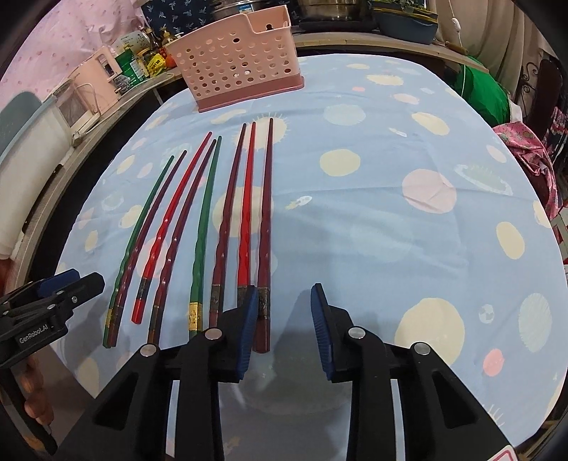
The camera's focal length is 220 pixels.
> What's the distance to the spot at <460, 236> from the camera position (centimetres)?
~12 cm
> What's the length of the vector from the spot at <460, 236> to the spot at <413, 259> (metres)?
~0.04 m
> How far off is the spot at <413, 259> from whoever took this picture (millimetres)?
~121 mm
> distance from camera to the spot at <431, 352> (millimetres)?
~60 mm
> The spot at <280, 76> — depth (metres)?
~0.26 m
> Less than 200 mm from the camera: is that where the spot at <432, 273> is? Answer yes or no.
Yes
